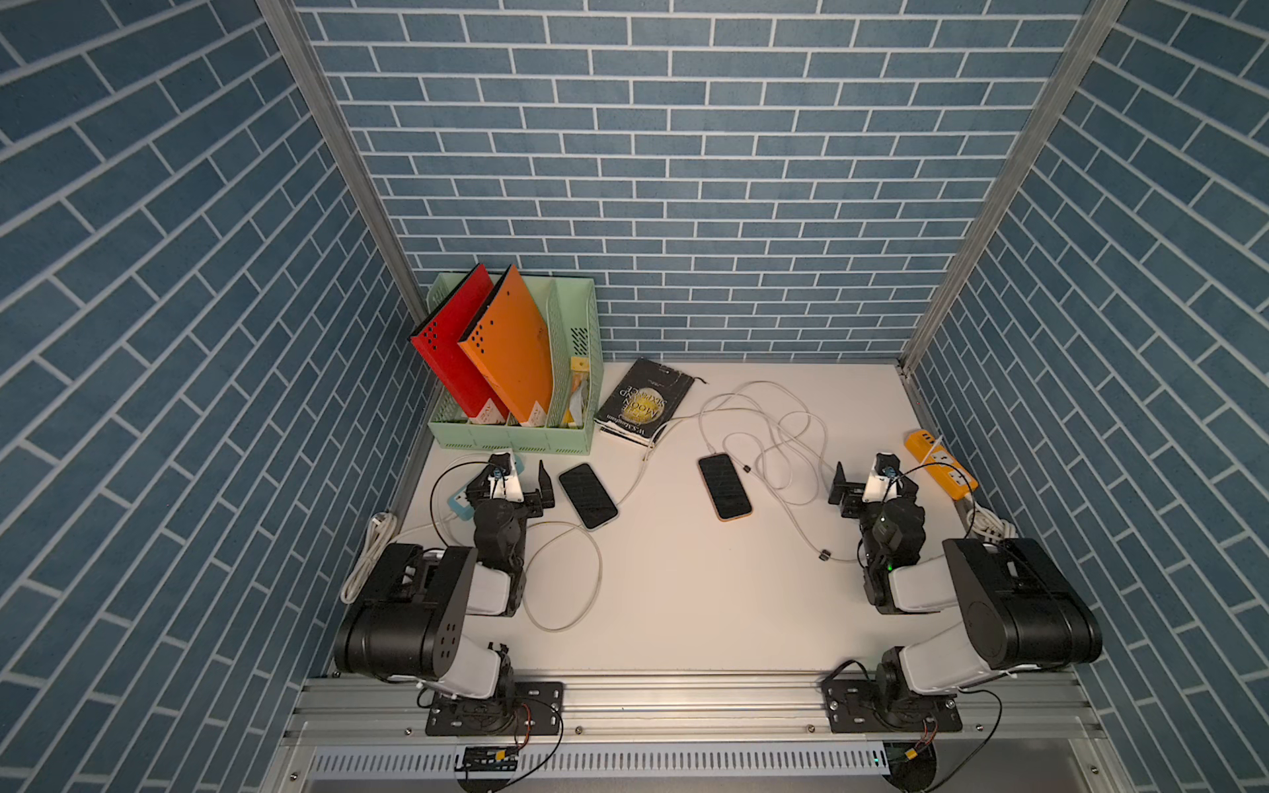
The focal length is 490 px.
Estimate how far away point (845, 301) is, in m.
1.129
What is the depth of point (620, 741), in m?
0.724
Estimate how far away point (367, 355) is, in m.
0.952
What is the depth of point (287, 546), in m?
0.739
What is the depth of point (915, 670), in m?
0.640
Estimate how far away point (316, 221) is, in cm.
80.8
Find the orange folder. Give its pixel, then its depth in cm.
(515, 326), 98.4 cm
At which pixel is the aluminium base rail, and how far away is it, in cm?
(1000, 710), 68.0 cm
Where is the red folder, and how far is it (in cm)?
(435, 341), 87.6 cm
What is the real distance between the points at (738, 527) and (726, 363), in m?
0.468
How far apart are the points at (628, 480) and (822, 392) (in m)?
0.529
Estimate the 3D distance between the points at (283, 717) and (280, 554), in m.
0.248
